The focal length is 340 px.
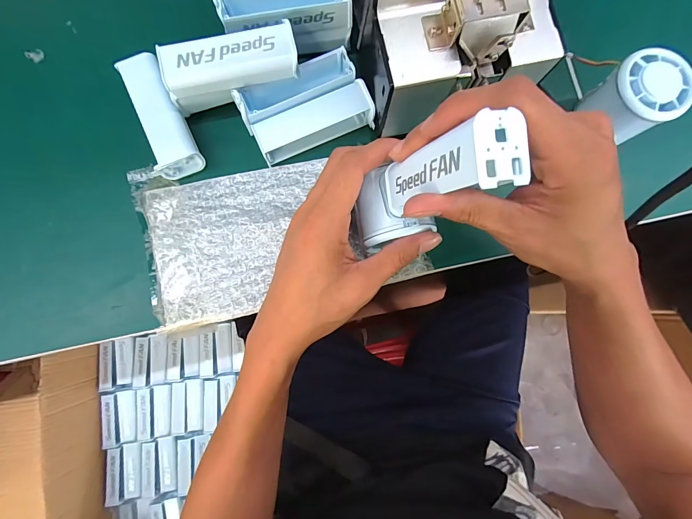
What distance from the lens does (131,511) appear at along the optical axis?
2.229ft

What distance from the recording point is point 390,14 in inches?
9.13

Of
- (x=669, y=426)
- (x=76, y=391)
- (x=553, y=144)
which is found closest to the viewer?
(x=553, y=144)

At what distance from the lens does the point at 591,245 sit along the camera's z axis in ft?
0.604

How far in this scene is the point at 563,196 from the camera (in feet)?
0.541

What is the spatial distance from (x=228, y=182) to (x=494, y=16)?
229mm

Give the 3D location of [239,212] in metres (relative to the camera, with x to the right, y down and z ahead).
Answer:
(-0.092, -0.041, 0.294)

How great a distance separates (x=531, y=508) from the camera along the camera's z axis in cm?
33.3

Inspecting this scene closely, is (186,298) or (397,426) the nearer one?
(186,298)

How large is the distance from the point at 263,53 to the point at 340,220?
14.7 cm

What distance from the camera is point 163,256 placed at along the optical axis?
0.286 metres

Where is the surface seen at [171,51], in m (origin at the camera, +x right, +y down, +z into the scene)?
(-0.128, -0.153, 0.250)

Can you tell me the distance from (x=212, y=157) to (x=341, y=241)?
0.161 meters

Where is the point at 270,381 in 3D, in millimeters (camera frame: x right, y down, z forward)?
(-55, 88, 246)

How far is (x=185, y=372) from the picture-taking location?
69.9 cm

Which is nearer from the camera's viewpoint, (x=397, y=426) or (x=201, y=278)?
(x=201, y=278)

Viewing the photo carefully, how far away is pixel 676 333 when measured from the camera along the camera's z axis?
67.7 centimetres

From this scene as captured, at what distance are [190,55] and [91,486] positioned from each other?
2.542 feet

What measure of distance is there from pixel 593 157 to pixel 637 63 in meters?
0.184

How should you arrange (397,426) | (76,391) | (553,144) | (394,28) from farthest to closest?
(76,391)
(397,426)
(394,28)
(553,144)

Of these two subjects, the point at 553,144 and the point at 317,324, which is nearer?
the point at 553,144

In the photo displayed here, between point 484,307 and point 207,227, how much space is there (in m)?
0.432

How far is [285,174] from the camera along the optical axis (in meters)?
0.299
